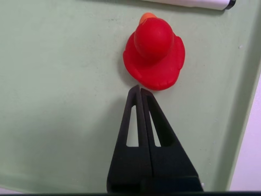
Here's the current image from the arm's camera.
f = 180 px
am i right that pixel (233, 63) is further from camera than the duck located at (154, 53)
yes
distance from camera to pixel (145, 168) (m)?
0.075
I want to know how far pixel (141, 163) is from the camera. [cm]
7.7
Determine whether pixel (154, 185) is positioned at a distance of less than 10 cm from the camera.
yes
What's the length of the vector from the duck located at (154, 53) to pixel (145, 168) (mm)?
69
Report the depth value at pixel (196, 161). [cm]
15.4
